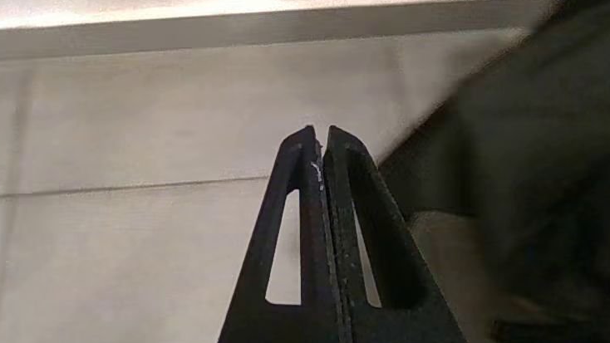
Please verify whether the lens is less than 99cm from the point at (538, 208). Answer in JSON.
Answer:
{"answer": true}
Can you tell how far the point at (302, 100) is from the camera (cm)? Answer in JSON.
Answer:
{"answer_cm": 84.4}
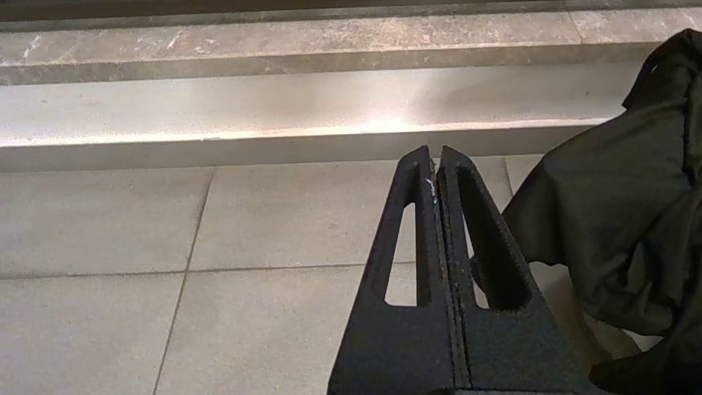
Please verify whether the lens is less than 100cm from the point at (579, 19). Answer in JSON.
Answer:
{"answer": true}
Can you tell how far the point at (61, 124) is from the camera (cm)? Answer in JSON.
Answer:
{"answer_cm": 95.0}
